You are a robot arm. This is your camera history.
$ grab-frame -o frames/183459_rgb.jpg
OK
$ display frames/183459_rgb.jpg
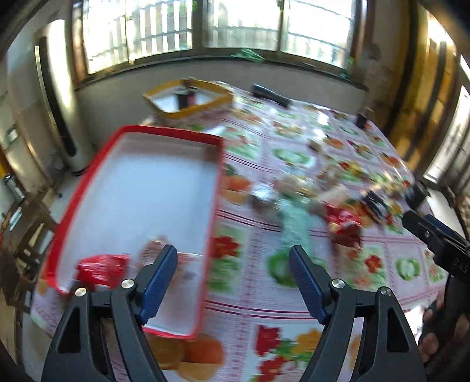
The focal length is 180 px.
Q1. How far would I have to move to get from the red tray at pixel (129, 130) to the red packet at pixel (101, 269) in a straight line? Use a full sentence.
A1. Going straight from the red tray at pixel (129, 130) to the red packet at pixel (101, 269) covers 0.253 metres.

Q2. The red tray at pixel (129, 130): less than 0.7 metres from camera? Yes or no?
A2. Yes.

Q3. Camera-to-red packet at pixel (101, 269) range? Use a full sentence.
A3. From the viewpoint of this photo, the red packet at pixel (101, 269) is 0.136 metres away.

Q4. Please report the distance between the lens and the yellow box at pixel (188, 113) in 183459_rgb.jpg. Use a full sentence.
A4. The distance from the camera to the yellow box at pixel (188, 113) in 183459_rgb.jpg is 0.360 metres.

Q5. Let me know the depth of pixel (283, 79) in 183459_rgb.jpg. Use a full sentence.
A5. By my estimate, pixel (283, 79) in 183459_rgb.jpg is 1.071 metres from the camera.

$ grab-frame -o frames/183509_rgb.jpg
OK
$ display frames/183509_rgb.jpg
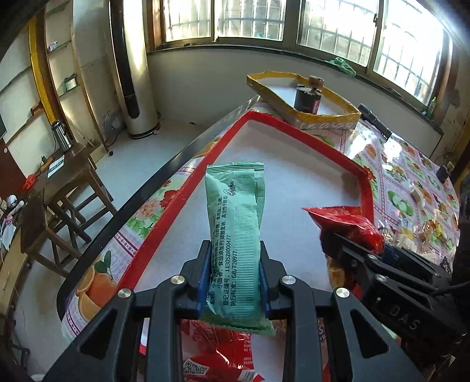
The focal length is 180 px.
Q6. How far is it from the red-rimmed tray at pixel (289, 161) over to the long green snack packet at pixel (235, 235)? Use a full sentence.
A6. The long green snack packet at pixel (235, 235) lies at a distance from the red-rimmed tray at pixel (289, 161) of about 0.158 metres.

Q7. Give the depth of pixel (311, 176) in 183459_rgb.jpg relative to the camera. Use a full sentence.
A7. Pixel (311, 176) in 183459_rgb.jpg lies at roughly 0.332 metres from the camera.

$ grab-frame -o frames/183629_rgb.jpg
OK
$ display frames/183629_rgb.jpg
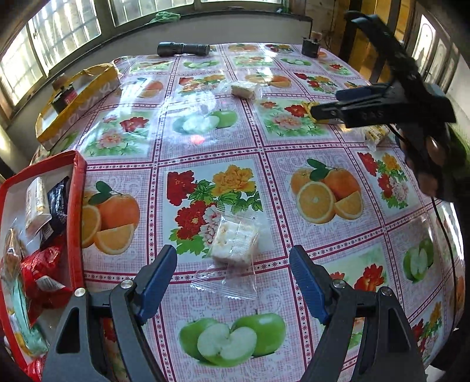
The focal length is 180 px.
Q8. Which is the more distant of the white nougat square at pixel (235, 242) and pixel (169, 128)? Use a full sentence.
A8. Of the pair the white nougat square at pixel (235, 242) and pixel (169, 128), the one farther out is pixel (169, 128).

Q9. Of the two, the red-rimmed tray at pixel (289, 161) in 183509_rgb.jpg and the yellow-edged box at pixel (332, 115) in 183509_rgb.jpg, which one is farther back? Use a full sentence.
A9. In terms of distance to the camera, between the red-rimmed tray at pixel (289, 161) in 183509_rgb.jpg and the yellow-edged box at pixel (332, 115) in 183509_rgb.jpg the larger belongs to the yellow-edged box.

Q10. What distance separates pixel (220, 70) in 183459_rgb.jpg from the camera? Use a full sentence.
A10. The range from the camera to pixel (220, 70) in 183459_rgb.jpg is 1.071 metres.

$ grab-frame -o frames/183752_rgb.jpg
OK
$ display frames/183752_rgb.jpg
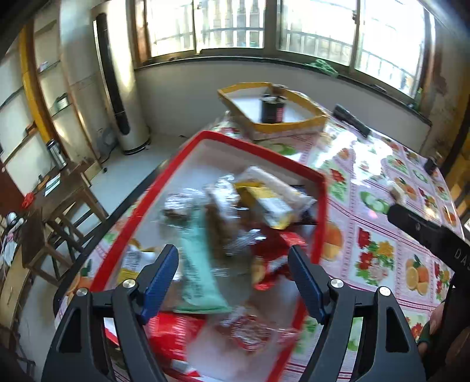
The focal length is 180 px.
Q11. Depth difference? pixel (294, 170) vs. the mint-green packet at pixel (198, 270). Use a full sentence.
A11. The offset in depth of pixel (294, 170) relative to the mint-green packet at pixel (198, 270) is 0.098 metres.

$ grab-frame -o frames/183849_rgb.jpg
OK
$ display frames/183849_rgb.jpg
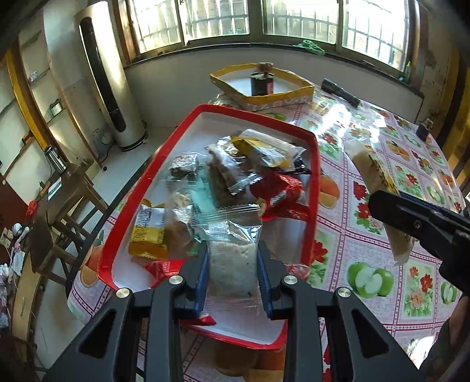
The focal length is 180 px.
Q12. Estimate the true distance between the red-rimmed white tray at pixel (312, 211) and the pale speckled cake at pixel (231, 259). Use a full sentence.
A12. In the real scene, the red-rimmed white tray at pixel (312, 211) and the pale speckled cake at pixel (231, 259) are separated by 0.127 metres, point to point.

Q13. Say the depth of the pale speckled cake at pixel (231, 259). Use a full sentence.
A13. The z-distance from the camera to the pale speckled cake at pixel (231, 259) is 0.108 metres.

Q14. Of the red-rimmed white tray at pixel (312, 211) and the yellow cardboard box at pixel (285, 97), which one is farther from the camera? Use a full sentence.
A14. Ranking the yellow cardboard box at pixel (285, 97) and the red-rimmed white tray at pixel (312, 211) by depth, the farther comes out as the yellow cardboard box.

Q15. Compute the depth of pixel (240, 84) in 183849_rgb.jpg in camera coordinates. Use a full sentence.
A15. Looking through the camera, pixel (240, 84) in 183849_rgb.jpg is about 0.457 metres away.

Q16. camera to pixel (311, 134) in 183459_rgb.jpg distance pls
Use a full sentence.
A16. The camera sees pixel (311, 134) in 183459_rgb.jpg at a depth of 0.450 metres.

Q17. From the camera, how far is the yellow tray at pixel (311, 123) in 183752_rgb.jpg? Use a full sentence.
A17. Looking through the camera, the yellow tray at pixel (311, 123) in 183752_rgb.jpg is about 0.325 metres away.

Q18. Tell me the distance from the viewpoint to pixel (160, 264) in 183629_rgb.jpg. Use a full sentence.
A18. Along the camera's viewing axis, pixel (160, 264) in 183629_rgb.jpg is 0.091 metres out.

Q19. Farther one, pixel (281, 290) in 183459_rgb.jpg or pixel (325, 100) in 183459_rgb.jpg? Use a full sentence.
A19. Of pixel (281, 290) in 183459_rgb.jpg and pixel (325, 100) in 183459_rgb.jpg, the more distant from the viewpoint is pixel (325, 100) in 183459_rgb.jpg.

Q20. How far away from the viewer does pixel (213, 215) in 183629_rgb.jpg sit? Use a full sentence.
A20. The distance from the camera to pixel (213, 215) in 183629_rgb.jpg is 0.164 metres.

